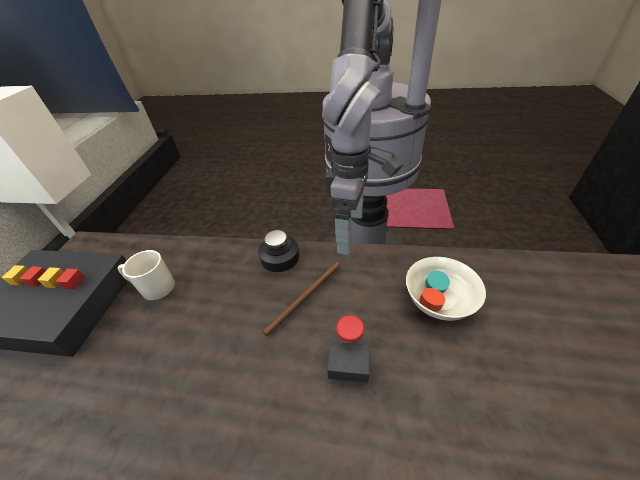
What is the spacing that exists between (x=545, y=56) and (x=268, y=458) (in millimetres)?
4497

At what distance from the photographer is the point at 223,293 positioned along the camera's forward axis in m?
0.79

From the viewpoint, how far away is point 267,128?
323.0 centimetres

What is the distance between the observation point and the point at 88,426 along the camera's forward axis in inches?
22.93

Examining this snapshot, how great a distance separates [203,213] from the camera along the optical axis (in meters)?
2.25

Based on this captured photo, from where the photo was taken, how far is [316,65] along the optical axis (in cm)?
371.4

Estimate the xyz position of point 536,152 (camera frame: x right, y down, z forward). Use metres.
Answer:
(1.790, -0.723, 2.547)

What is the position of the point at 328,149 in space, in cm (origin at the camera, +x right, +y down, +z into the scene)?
(2.9, -30.4, 103.4)

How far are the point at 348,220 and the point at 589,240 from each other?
1.99 m

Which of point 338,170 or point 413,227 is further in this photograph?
point 413,227

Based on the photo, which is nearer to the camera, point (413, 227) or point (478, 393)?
point (478, 393)

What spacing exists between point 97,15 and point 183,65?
0.95 m

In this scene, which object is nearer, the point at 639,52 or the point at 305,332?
the point at 305,332

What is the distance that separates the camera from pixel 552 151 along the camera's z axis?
8.338 feet

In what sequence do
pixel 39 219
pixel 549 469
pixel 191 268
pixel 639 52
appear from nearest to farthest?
pixel 549 469
pixel 191 268
pixel 39 219
pixel 639 52

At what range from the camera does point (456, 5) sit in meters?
3.16

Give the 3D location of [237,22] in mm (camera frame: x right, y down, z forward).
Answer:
(-939, -2476, 3507)

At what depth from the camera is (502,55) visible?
3.41 meters

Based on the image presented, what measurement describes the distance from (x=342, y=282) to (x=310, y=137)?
2.50 m

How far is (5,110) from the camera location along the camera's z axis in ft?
4.11

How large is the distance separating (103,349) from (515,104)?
156.72 inches

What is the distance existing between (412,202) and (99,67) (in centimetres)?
224.3

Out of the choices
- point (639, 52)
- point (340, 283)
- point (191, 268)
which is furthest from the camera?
point (639, 52)
